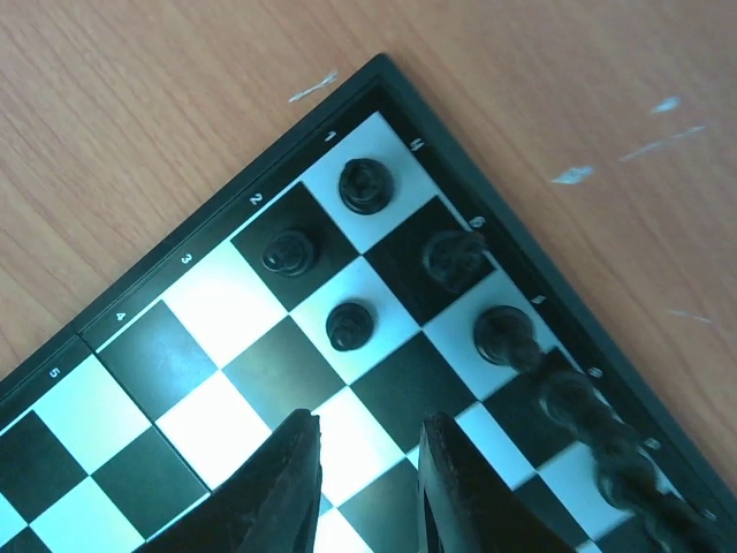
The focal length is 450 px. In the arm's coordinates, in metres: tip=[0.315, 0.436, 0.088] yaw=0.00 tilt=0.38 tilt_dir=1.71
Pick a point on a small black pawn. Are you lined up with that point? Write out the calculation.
Small black pawn: at (349, 327)
Going straight down, the gripper lands at: (384, 365)
Error right in the picture ≈ -0.011 m
Error up in the picture ≈ 0.014 m
Picture right, in the arm's axes = (cos(yaw), sin(yaw)) = (cos(0.00), sin(0.00)) = (1.000, 0.000)
Picture up, in the arm's axes = (-sin(yaw), cos(yaw)) = (0.000, 1.000)
Move = error right × picture right + error up × picture up = -0.011 × (1.000, 0.000) + 0.014 × (0.000, 1.000) = (-0.011, 0.014) m
New position = tip + move = (0.315, 0.436) + (-0.011, 0.014) = (0.304, 0.450) m
Distance to move = √((-0.011)² + 0.014²) = 0.018 m
Lined up (within 0.02 m)? 0.018 < 0.02, so yes
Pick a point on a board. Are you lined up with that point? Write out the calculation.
Board: at (134, 414)
Going straight down, the gripper lands at: (384, 365)
Error right in the picture ≈ -0.088 m
Error up in the picture ≈ -0.019 m
Picture right, in the arm's axes = (cos(yaw), sin(yaw)) = (cos(0.00), sin(0.00)) = (1.000, 0.000)
Picture up, in the arm's axes = (-sin(yaw), cos(yaw)) = (0.000, 1.000)
Move = error right × picture right + error up × picture up = -0.088 × (1.000, 0.000) + (-0.019) × (0.000, 1.000) = (-0.088, -0.019) m
New position = tip + move = (0.315, 0.436) + (-0.088, -0.019) = (0.227, 0.417) m
Distance to move = √((-0.088)² + (-0.019)²) = 0.090 m
Lined up (within 0.02 m)? 0.090 ≥ 0.02, so no
